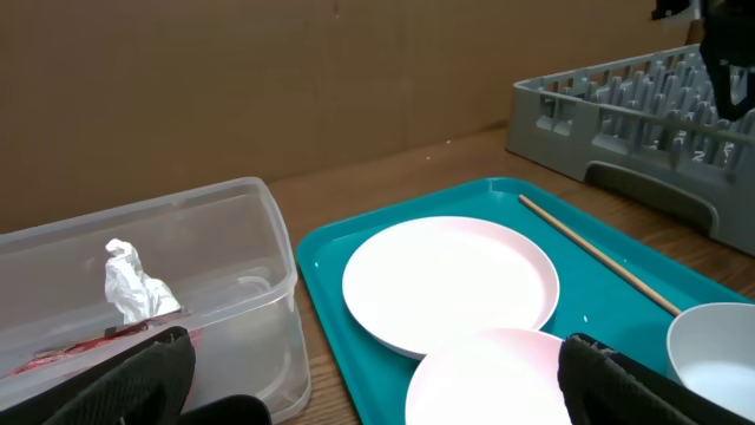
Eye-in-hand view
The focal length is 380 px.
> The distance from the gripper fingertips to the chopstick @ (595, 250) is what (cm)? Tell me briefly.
The distance from the fingertips to the chopstick @ (595, 250) is 34.8cm.
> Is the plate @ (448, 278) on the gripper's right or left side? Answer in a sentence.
Relative to the gripper, the plate @ (448, 278) is on the right.
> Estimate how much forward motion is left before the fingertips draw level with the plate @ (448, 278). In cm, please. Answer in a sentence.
The gripper's remaining advance to be level with the plate @ (448, 278) is 22.7cm.
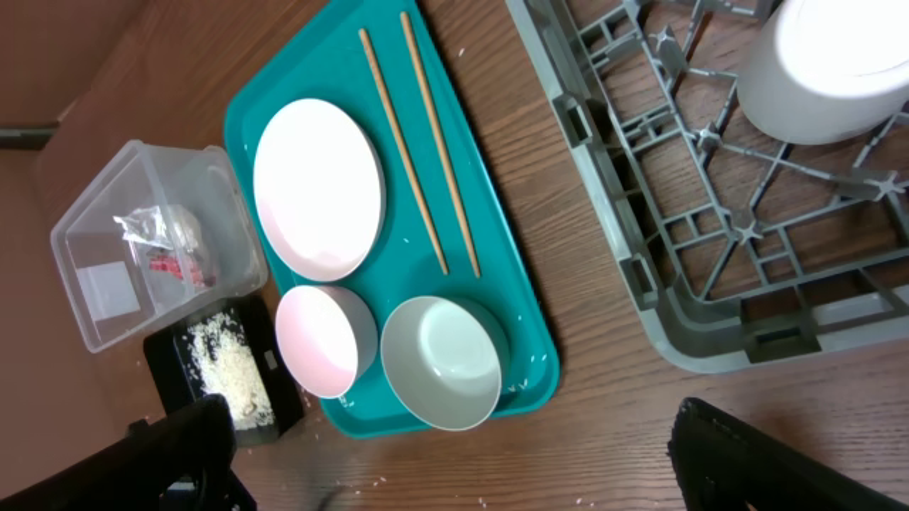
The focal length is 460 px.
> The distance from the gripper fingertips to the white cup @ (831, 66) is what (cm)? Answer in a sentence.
The distance from the fingertips to the white cup @ (831, 66) is 19.5cm.
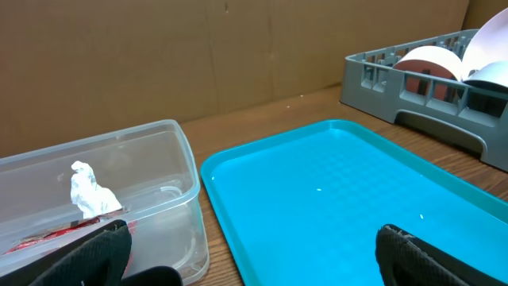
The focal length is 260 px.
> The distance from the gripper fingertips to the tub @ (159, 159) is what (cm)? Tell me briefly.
The distance from the fingertips to the tub @ (159, 159) is 30.9cm.
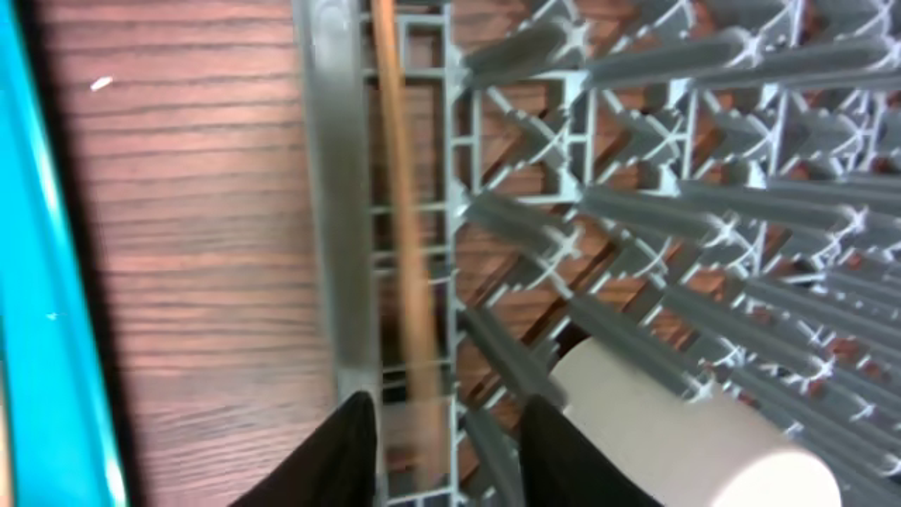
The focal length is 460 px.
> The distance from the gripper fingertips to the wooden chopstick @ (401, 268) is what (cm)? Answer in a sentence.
The distance from the fingertips to the wooden chopstick @ (401, 268) is 11.2cm.
